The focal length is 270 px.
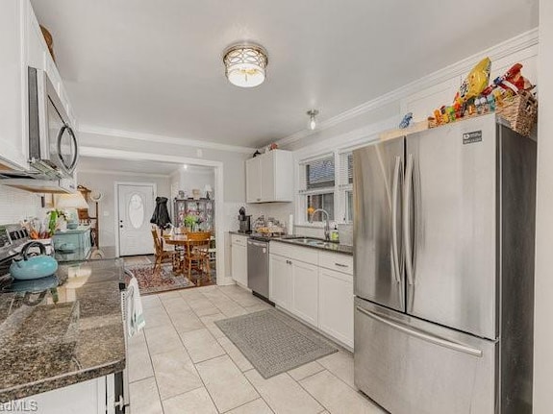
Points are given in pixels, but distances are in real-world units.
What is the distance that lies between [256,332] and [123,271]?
155 cm

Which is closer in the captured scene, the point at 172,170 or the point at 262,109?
the point at 262,109

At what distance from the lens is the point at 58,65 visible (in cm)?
212

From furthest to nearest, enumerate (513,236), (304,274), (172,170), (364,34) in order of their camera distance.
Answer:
(172,170), (304,274), (364,34), (513,236)

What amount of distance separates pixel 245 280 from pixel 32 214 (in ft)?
8.74

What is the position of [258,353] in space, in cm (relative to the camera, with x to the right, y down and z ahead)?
(-16, 129, 239)

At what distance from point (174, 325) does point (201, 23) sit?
9.36 feet

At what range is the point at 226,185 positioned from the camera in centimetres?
463

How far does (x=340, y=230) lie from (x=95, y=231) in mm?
6882

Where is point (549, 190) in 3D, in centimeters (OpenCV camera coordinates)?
(135, -8, 134)

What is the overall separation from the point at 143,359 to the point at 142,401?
0.54m

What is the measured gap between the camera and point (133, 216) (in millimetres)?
7749

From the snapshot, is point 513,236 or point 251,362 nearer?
point 513,236

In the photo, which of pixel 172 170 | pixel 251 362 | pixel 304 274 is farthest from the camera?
pixel 172 170

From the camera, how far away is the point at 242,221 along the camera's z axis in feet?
15.1

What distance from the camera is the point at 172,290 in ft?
14.0

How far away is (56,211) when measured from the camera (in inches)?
105

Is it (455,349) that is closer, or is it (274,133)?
(455,349)

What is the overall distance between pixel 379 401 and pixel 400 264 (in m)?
0.91

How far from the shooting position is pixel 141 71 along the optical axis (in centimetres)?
224

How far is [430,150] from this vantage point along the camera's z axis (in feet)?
4.86

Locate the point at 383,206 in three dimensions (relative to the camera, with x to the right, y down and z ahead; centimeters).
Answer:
(67, -1, 171)

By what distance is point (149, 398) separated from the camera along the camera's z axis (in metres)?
1.84
